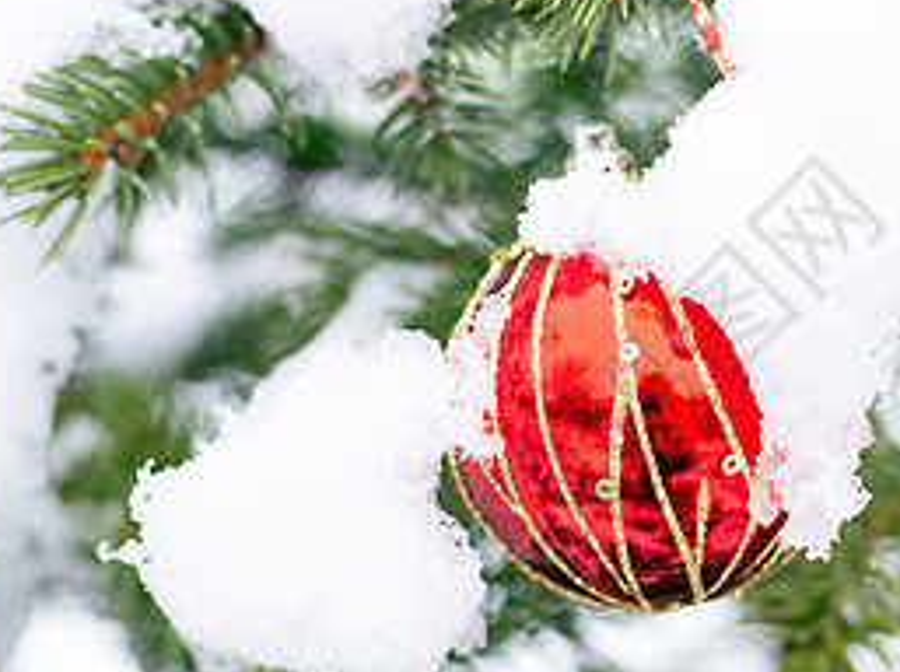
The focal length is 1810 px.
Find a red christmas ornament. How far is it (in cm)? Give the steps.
Pixel: (618, 439)
Edge pixels: (516, 250), (705, 600)
Span in pixels = sqrt((705 - 516)^2 + (600 - 250)^2) = 398 px
True span ≈ 6.4 cm
Distance from the camera = focal length * true span / span in pixels = 1810 * 6.4 / 398 = 29.1 cm
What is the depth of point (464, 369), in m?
0.306
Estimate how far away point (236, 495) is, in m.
0.312
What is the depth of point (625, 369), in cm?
28.8
